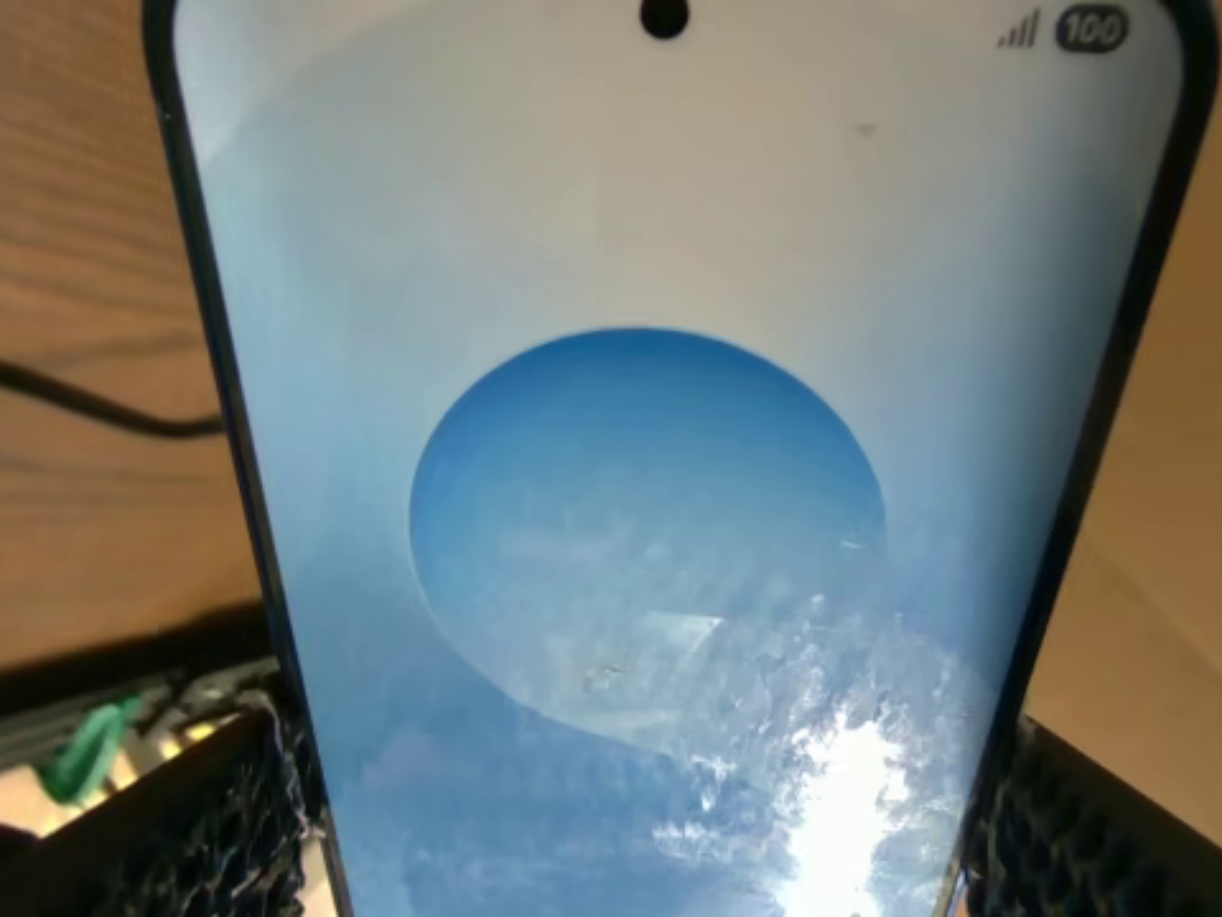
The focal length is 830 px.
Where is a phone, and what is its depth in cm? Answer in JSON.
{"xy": [678, 271], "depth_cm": 6.6}
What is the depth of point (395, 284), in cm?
6.7
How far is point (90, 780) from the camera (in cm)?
38.0
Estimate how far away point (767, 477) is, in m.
0.073
